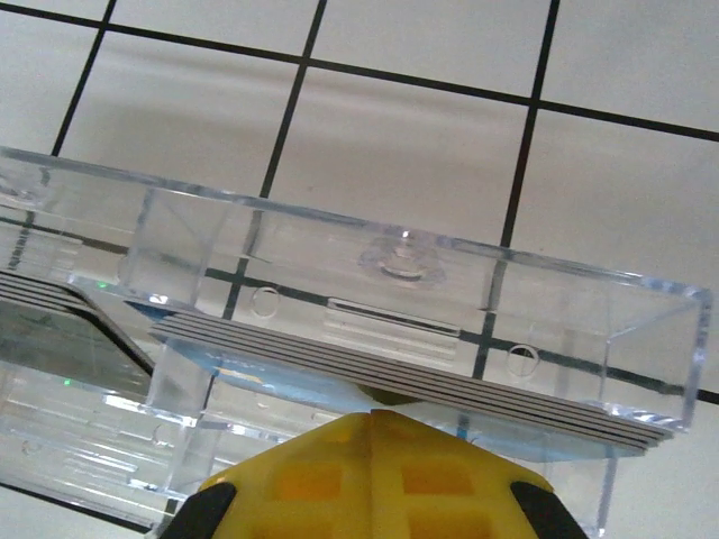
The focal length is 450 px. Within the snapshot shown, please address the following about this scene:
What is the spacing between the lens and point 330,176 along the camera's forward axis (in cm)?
18.3

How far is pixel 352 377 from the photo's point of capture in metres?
0.071

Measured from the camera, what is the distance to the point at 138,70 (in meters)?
0.200

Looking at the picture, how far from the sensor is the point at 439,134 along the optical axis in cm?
18.2

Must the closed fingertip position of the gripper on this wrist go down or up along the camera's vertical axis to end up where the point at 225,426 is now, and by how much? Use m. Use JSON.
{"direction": "down", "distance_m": 0.024}

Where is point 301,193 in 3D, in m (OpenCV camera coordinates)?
(-0.024, -0.033, 0.183)

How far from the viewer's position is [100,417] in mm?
174

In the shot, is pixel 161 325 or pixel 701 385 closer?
pixel 161 325

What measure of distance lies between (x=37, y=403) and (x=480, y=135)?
0.210 metres

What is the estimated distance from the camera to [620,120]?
0.178 m

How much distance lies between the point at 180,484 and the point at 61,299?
0.380 ft

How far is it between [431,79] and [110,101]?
14.3cm

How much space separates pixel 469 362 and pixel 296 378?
0.320ft

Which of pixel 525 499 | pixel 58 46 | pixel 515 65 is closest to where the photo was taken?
pixel 525 499

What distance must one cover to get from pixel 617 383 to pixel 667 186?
3.10 inches

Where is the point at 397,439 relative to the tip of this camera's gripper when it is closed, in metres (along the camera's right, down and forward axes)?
(0.005, -0.006, -0.016)

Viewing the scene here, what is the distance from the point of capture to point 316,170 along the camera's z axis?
0.184 m

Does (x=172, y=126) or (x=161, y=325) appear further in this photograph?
(x=172, y=126)

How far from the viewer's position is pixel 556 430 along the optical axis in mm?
68

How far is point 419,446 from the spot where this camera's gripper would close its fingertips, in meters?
0.021

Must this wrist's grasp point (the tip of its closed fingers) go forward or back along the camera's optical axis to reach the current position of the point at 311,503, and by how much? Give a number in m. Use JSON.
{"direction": "back", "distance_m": 0.034}

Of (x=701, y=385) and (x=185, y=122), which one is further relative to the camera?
(x=185, y=122)

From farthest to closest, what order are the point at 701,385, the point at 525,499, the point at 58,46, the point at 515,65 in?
the point at 58,46 > the point at 515,65 > the point at 701,385 > the point at 525,499

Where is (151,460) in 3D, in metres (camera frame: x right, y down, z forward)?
(-0.080, 0.072, 0.169)

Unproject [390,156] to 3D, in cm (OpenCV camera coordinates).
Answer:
(1.3, -4.8, 18.2)

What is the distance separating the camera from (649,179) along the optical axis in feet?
0.564

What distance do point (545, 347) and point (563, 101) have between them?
100mm
